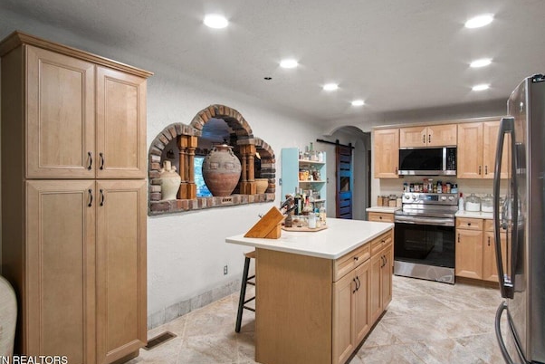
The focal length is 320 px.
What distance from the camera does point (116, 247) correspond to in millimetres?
2282

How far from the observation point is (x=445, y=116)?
493 cm

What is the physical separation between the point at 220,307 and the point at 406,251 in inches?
105

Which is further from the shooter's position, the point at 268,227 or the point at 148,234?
the point at 148,234

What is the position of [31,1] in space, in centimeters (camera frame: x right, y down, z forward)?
(-144, -108, 195)

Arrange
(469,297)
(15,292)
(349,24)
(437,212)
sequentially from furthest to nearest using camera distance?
(437,212) > (469,297) > (349,24) > (15,292)

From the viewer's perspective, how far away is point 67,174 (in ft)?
6.62

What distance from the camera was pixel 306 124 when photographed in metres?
5.49

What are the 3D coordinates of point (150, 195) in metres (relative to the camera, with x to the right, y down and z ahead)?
(-1.09, 0.12, 2.92)

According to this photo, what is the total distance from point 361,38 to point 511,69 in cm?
177

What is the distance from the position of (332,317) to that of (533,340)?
3.51 feet

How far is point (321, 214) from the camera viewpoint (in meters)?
3.04

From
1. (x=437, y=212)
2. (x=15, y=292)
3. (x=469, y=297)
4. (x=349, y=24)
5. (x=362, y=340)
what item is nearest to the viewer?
(x=15, y=292)

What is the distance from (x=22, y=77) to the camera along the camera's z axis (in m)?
1.84

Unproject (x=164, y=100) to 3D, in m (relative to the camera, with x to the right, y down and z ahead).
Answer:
(-1.02, -0.76, 3.06)

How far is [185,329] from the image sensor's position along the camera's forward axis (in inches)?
116

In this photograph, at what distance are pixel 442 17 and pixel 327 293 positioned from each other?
1943mm

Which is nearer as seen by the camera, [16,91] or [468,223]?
[16,91]

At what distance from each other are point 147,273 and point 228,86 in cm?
219

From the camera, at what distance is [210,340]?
274 cm

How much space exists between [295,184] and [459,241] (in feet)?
7.51

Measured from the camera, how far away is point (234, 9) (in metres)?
2.03

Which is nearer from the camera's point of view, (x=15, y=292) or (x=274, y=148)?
(x=15, y=292)
